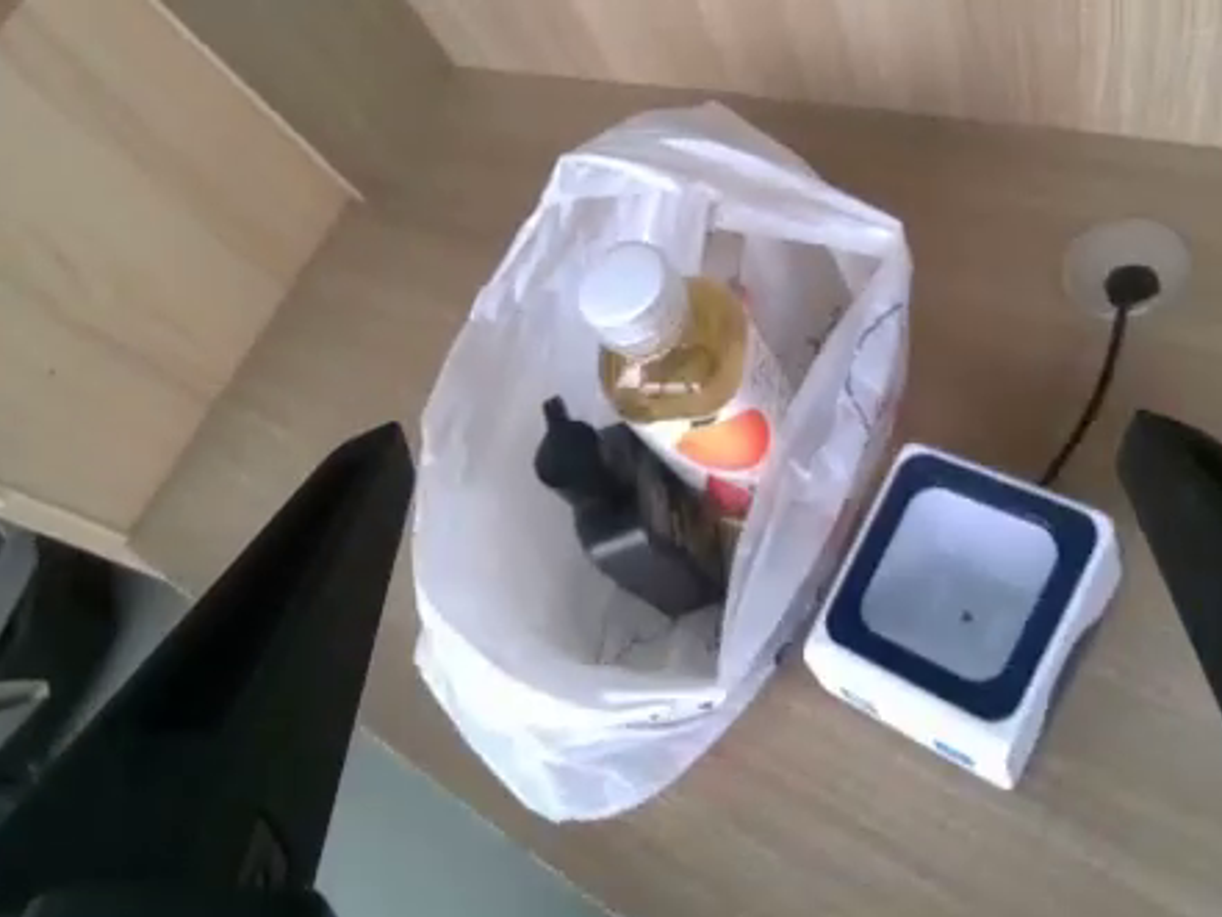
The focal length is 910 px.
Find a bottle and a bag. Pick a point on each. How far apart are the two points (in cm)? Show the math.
Bottle: at (696, 389), depth ≈ 37.0 cm
Bag: at (591, 691), depth ≈ 38.3 cm
Gap across the image ≈ 13.4 cm
Depth gap = 38.3 - 37.0 = 1.3 cm
Straight-line distance = sqrt(gap across the image^2 + depth gap^2) = sqrt(13.4^2 + 1.3^2) = 13.5 cm
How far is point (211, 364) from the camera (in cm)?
69.0
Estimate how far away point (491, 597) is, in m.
0.446
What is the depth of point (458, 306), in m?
0.640
